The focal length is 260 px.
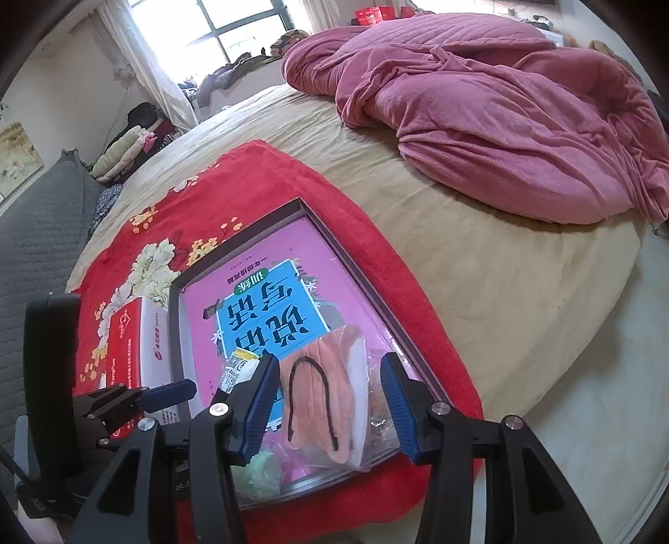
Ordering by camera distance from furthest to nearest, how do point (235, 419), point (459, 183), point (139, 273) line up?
point (139, 273)
point (459, 183)
point (235, 419)

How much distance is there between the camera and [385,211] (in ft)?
1.019

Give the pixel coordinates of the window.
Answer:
[234,21]

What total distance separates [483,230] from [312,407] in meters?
0.260

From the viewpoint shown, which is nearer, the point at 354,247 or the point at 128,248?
the point at 354,247

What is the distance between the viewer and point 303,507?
0.160 m

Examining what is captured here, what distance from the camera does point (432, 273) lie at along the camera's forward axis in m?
0.247

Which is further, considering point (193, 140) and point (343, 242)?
point (193, 140)

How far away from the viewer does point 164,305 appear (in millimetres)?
340

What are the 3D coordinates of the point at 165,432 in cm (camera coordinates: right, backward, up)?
(-5.8, -6.6, -4.8)

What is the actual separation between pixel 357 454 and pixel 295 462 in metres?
0.086

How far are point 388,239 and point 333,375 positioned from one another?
0.182 metres

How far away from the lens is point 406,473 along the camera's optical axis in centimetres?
16.0

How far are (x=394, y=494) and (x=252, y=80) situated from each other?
310.5cm

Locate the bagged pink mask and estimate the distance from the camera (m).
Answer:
[324,397], 0.159 m

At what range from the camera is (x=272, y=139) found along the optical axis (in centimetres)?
59.6

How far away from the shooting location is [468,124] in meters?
0.230

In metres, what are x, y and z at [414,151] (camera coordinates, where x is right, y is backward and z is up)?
(0.116, -0.309, 0.198)

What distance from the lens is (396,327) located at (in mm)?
201
